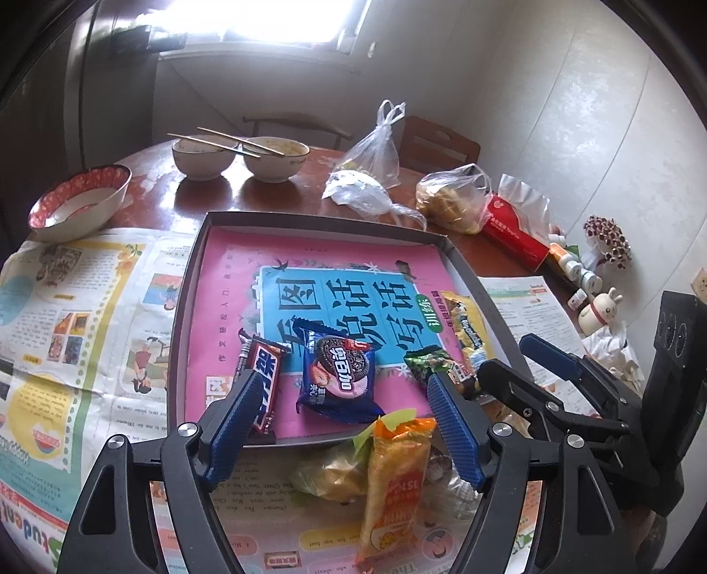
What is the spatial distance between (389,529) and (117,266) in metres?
0.327

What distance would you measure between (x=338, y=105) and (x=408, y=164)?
429mm

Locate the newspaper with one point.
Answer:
(66, 309)

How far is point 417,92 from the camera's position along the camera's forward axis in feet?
3.290

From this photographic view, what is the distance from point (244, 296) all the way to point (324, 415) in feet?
0.408

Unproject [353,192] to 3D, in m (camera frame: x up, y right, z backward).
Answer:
(0.160, 0.008, -0.374)

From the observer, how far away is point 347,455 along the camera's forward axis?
0.136m

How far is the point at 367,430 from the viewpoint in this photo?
13.3cm

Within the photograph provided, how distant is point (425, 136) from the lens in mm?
1017

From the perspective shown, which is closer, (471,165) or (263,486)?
(263,486)

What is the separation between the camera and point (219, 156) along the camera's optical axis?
332mm

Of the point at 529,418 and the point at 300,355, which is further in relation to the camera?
the point at 300,355

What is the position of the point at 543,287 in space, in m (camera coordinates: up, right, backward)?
(0.028, 0.367, -0.419)

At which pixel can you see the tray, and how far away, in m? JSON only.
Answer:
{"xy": [188, 283], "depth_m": 0.190}

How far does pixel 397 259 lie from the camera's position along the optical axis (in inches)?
12.82

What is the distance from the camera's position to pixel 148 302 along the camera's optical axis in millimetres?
198

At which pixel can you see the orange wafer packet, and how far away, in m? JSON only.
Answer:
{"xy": [393, 481], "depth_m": 0.120}

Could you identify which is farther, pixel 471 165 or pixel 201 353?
pixel 471 165

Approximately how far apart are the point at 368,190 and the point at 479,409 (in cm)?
34.6

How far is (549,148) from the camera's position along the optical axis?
2.348 ft
